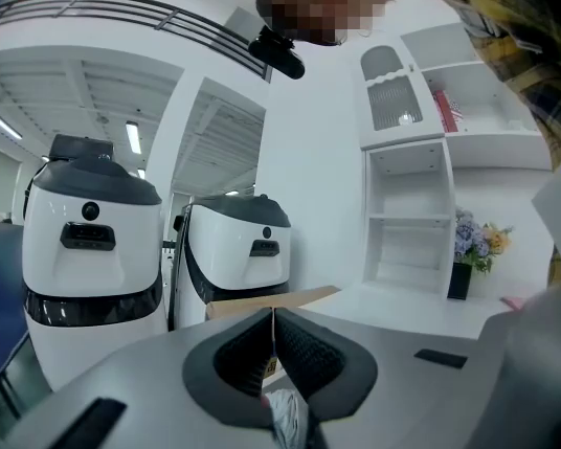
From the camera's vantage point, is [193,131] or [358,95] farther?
[193,131]

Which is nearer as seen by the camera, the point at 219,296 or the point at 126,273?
the point at 126,273

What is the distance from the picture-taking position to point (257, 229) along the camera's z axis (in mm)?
654

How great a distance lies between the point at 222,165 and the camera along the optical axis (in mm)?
3651

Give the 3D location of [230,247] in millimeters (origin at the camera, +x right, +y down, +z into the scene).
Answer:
(-192, 89, 587)

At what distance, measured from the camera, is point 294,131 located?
1191mm

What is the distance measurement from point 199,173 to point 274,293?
14.454 ft

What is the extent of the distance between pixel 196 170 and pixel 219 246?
4.15 meters

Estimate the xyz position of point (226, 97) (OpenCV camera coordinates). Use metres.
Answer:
(-0.562, -1.392, 1.405)

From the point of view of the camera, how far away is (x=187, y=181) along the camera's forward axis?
465.9cm

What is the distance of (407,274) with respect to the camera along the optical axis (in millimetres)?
534

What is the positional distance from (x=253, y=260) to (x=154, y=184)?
940mm

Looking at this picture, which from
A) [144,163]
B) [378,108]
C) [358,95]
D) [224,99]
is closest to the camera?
[378,108]

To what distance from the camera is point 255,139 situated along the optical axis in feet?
8.54

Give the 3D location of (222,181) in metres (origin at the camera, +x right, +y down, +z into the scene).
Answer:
(-1.809, -1.365, 4.678)

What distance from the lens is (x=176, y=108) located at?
0.97m

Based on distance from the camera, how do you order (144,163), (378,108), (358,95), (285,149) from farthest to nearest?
(144,163)
(285,149)
(358,95)
(378,108)

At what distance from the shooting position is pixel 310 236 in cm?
95.5

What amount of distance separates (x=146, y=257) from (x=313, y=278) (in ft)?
2.71

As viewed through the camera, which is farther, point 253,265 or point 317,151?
point 317,151

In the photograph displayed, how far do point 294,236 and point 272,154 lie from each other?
80.8 cm

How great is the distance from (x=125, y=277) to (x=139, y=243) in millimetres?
121

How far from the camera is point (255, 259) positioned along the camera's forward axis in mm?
645
